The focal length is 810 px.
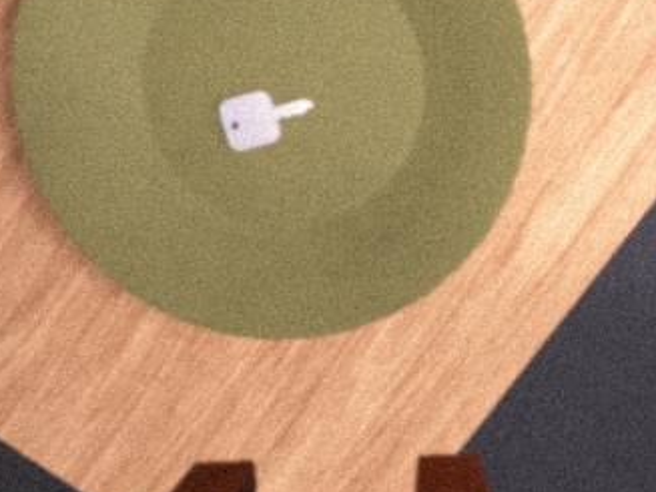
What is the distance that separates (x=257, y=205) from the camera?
0.41 meters

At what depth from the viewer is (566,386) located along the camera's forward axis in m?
0.41

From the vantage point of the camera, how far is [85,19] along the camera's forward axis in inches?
15.19

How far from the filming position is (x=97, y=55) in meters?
0.39

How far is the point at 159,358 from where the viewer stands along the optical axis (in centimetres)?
44.1

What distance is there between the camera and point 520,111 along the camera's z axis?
35.1 centimetres

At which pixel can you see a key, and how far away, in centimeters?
(255,119), 39.1 centimeters

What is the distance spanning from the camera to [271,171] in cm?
40.0

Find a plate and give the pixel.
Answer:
(285, 17)

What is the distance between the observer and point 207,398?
0.44 m
